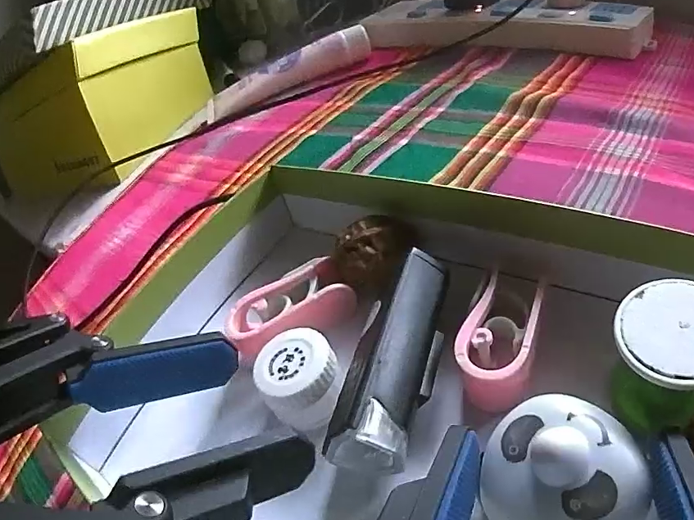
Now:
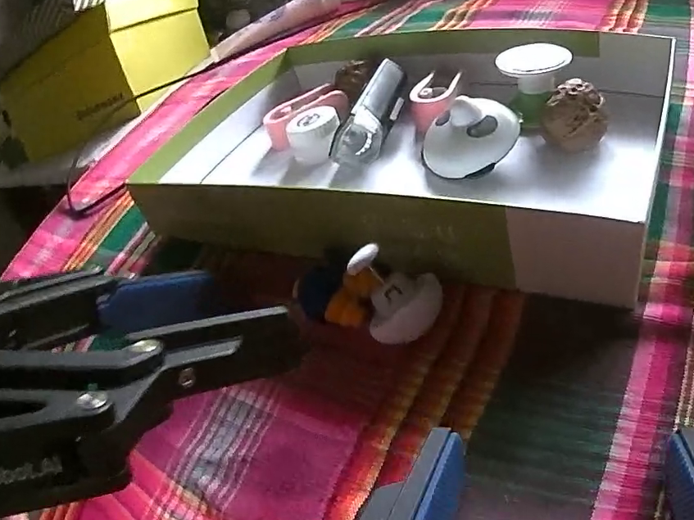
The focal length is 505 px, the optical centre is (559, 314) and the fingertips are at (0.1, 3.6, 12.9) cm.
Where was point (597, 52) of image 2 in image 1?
out of view
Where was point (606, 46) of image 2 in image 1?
out of view
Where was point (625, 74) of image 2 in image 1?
out of view
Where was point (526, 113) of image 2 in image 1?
[658, 409]
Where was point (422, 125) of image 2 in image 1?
[476, 410]
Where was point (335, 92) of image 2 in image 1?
[336, 287]
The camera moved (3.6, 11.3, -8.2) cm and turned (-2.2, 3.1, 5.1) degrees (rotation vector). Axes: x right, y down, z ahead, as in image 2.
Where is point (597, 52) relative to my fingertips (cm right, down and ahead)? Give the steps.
In image 1: out of view, so can't triangulate
Depth by eye ≈ 23.0 cm
Right of the camera ≈ 2.0 cm
Down from the camera ≈ -13.3 cm
Offset = (right, down, depth) - fingertips = (2.0, -13.3, 23.0) - (0.1, 3.6, 12.9) = (1.9, -16.9, 10.1) cm
If I closed now, would that point be between the fingertips? no
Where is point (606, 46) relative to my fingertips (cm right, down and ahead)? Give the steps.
In image 1: out of view, so can't triangulate
Depth by eye ≈ 22.6 cm
Right of the camera ≈ 2.4 cm
Down from the camera ≈ -13.4 cm
Offset = (right, down, depth) - fingertips = (2.4, -13.4, 22.6) - (0.1, 3.6, 12.9) = (2.3, -17.0, 9.7) cm
If I closed now, would that point be between the fingertips? no
